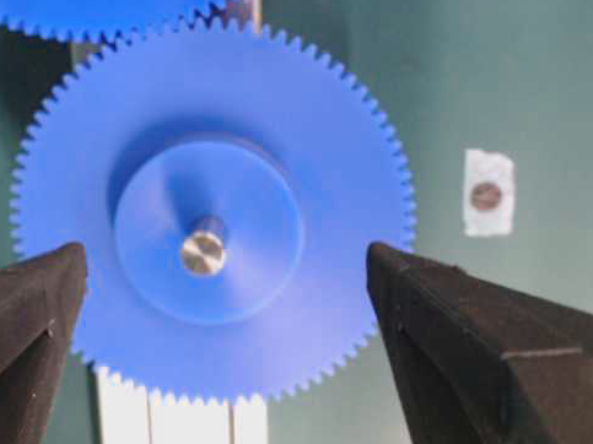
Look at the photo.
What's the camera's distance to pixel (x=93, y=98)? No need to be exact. around 24 cm
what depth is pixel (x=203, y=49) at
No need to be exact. around 23 cm
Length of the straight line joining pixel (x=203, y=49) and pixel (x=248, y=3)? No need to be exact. around 3 cm
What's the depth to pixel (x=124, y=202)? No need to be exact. around 24 cm
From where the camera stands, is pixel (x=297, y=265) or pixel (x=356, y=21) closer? pixel (x=297, y=265)
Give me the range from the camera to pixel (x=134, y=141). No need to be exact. around 24 cm
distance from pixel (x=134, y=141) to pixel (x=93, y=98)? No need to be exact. around 2 cm
